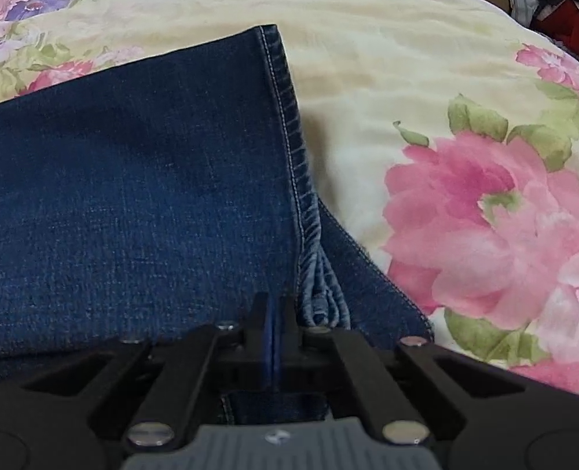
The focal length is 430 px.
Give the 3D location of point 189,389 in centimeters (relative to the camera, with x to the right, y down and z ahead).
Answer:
(-1.7, 2.7, 7.0)

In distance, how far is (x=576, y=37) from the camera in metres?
1.43

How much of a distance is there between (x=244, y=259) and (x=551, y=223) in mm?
161

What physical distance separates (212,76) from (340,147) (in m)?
0.08

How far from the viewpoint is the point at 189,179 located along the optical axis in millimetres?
199

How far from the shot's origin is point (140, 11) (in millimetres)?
366

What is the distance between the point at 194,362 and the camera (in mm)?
81

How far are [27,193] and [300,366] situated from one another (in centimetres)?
17.5

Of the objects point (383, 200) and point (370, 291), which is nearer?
point (370, 291)

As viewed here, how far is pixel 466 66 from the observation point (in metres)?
0.28

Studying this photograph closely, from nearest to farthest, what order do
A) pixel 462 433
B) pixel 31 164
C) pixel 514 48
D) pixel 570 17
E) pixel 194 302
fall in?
pixel 462 433 → pixel 194 302 → pixel 31 164 → pixel 514 48 → pixel 570 17

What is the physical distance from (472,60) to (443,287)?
0.21 m

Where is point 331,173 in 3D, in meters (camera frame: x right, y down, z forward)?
(0.021, -0.031, 0.219)

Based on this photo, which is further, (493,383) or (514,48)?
(514,48)

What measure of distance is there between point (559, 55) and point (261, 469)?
1.277ft

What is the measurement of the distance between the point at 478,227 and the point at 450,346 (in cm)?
6.6

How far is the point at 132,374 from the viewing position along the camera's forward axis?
0.08 m

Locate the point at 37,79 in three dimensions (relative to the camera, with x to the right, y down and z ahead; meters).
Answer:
(-0.198, -0.119, 0.283)

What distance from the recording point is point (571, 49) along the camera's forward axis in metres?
1.45

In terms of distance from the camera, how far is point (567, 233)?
19.7 cm

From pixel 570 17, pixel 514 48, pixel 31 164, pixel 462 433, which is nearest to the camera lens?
pixel 462 433

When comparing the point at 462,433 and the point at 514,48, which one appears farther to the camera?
the point at 514,48

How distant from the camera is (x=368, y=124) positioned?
0.791ft
